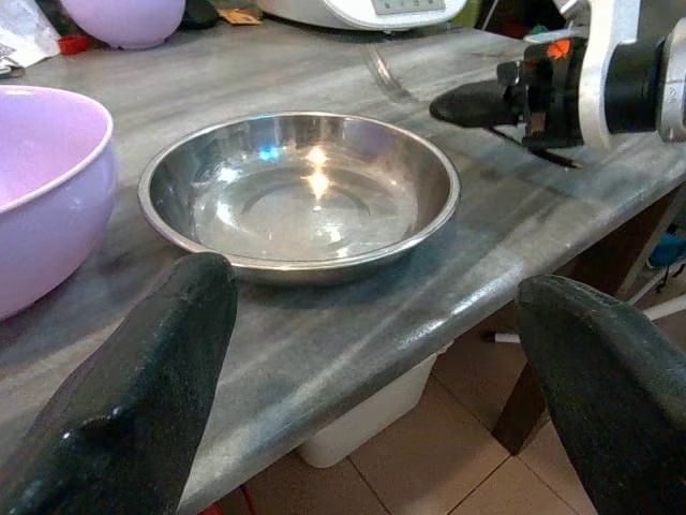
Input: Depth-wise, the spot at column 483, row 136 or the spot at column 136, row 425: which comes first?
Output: The spot at column 136, row 425.
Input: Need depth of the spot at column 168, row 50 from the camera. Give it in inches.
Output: 19.7 inches.
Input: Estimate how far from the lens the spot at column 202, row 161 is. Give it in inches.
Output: 9.7 inches.
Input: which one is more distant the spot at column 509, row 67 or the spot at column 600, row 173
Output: The spot at column 600, row 173.
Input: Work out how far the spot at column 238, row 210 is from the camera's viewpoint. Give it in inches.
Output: 9.5 inches.
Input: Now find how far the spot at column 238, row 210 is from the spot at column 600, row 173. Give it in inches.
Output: 9.6 inches.
